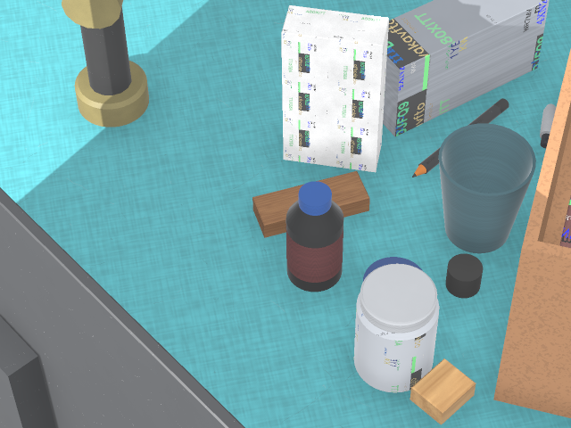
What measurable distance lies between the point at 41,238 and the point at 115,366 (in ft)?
0.293

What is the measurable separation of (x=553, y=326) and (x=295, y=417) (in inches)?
9.80

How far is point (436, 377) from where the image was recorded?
1296 millimetres

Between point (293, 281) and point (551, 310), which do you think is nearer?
point (551, 310)

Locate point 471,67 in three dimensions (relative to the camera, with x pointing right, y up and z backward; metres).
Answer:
(0.192, 0.151, -1.501)

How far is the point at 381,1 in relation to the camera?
1.644 m

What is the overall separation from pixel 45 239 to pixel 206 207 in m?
0.591

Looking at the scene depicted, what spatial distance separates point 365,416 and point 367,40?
1.131 feet

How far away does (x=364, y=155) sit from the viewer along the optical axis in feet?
4.801

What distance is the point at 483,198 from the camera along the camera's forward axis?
1.330 meters

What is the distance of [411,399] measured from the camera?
4.276 feet

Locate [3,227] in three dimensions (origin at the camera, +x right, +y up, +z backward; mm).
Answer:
(-176, -9, -907)

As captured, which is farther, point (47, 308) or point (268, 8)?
point (268, 8)

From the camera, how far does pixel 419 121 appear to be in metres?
1.516

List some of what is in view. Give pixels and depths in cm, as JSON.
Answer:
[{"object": "box", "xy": [457, 55], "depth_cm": 147.3}, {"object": "cup", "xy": [484, 171], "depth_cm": 141.9}]

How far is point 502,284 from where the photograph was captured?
1388mm

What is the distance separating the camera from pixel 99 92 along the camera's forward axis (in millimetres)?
1505

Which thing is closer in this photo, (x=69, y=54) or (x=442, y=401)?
(x=442, y=401)
